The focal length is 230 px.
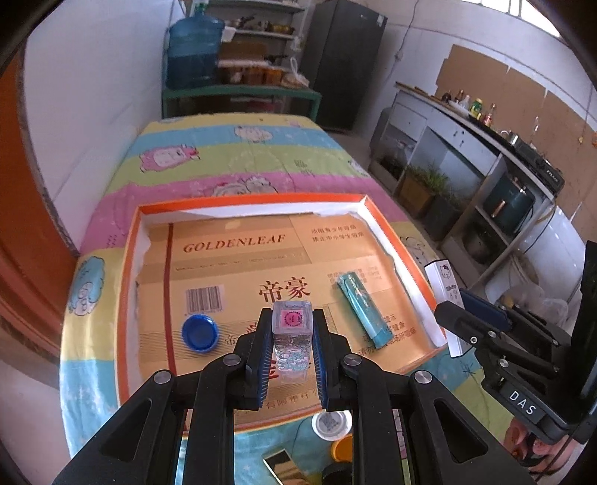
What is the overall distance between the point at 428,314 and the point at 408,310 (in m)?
0.025

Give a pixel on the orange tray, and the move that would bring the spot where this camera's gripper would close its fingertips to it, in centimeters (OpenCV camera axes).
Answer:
(131, 261), offset (-15.6, -2.9, 5.2)

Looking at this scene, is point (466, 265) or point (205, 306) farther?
point (466, 265)

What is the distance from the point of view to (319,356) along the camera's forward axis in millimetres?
85

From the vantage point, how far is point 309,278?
0.770 ft

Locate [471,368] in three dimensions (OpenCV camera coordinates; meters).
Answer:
(0.220, 0.140, 0.196)

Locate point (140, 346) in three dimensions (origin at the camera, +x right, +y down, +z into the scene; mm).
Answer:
(-130, 77, 153)

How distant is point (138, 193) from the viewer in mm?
272

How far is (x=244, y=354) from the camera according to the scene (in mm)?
86

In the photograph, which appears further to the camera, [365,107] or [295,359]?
[365,107]

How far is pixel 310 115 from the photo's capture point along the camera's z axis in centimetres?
111.0

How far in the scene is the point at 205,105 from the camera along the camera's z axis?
1.415 meters

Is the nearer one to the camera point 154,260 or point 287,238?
point 154,260

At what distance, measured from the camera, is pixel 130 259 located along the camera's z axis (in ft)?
0.593

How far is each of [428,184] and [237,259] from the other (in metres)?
1.379

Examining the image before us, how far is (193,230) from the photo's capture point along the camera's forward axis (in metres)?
0.248

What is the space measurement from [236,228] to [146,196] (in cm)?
15.2

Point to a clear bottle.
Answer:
[292,338]

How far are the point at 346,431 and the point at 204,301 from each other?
164 mm
